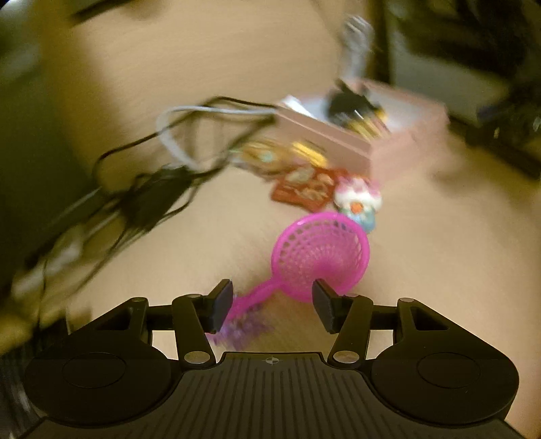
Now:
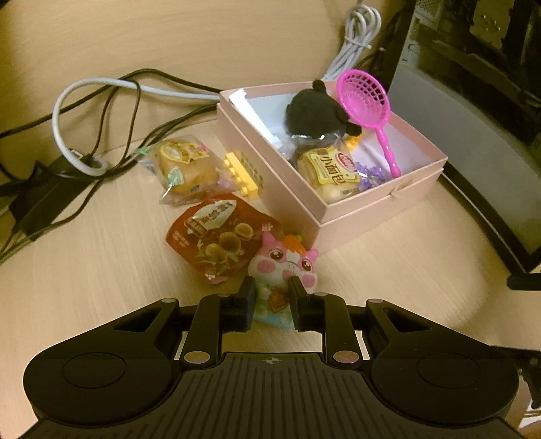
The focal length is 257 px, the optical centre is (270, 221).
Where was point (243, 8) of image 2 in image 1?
[272, 42]
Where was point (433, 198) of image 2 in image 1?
[451, 144]
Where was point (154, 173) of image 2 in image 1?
[242, 168]
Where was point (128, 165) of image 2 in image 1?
[219, 166]
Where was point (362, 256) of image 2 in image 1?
[407, 185]
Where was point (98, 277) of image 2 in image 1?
[219, 235]
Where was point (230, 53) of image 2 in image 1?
[273, 76]
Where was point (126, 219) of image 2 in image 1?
[231, 198]
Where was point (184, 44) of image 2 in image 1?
[239, 75]
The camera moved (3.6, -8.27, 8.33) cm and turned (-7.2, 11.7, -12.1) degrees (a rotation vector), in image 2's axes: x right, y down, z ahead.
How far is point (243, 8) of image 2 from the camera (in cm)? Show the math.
Match in image 1: (272, 42)
Lens distortion: too large to triangulate
Depth by eye ≈ 22.3 cm
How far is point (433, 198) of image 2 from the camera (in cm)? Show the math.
Match in image 1: (451, 144)
Lens distortion: too large to triangulate
Depth by eye ≈ 28.9 cm
